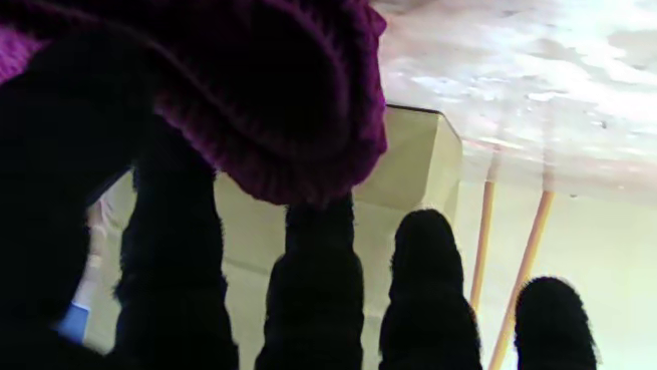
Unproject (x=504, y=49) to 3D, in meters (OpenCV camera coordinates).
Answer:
(0.058, -0.045, 0.187)

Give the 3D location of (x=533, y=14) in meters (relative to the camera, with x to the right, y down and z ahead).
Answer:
(0.056, -0.047, 0.154)

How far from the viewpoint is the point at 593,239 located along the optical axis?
0.646 m

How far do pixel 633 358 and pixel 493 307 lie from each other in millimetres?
150

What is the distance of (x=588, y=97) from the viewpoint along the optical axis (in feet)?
0.740

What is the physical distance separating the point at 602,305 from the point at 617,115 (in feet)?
1.503

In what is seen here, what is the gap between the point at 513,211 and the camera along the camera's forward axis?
0.683m

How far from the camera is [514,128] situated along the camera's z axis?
1.053 feet

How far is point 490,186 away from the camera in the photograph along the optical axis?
2.261ft

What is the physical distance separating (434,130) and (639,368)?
1.560 feet

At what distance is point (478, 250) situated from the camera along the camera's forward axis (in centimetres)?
69.4

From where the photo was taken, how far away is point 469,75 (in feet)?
0.736

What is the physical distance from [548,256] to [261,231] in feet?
1.487

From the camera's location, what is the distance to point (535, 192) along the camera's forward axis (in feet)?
2.195

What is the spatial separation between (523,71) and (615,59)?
0.112 feet

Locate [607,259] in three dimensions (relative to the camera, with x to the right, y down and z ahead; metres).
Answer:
(0.310, 0.082, 0.639)

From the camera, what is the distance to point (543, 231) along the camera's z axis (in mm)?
668
